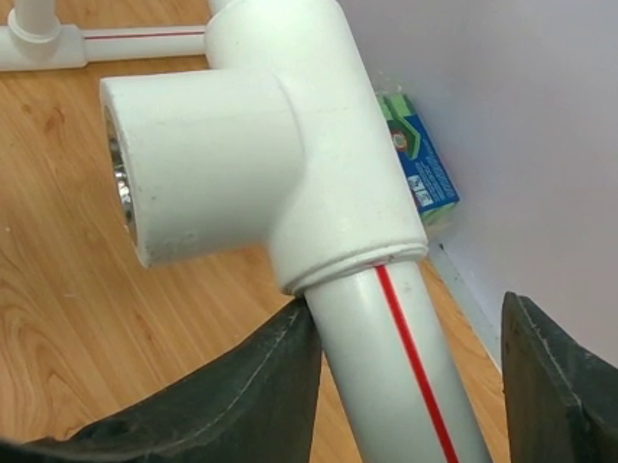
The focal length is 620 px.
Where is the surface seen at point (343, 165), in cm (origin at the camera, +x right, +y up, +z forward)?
(0.7, 1.3, 12.5)

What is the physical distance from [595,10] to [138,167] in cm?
39.9

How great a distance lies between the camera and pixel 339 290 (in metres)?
0.12

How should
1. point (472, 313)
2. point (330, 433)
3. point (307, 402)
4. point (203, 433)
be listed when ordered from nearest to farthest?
point (203, 433) < point (307, 402) < point (330, 433) < point (472, 313)

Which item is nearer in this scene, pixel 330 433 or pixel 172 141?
pixel 172 141

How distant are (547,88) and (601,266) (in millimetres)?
150

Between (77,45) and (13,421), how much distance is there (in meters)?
0.29

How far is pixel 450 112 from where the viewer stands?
1.798ft

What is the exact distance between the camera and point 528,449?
102 mm

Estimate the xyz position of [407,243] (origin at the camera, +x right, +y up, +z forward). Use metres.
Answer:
(0.020, -0.003, 0.124)

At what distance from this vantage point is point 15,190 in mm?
503

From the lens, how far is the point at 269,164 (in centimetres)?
12.2

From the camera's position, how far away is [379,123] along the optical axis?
133 millimetres

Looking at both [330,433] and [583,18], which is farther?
[330,433]

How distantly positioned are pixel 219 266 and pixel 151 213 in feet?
1.38

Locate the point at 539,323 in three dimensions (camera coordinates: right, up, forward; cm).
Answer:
(4.5, -1.8, 11.6)

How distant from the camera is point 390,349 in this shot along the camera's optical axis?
12.0 cm

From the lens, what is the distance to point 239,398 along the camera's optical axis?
0.09m

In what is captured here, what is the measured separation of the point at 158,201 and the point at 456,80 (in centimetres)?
45.9

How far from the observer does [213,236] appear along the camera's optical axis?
4.92 inches

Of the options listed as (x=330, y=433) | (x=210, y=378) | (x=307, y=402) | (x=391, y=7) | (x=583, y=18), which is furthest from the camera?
(x=391, y=7)

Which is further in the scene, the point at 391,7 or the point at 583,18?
the point at 391,7

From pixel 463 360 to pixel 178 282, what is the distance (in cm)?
27.0
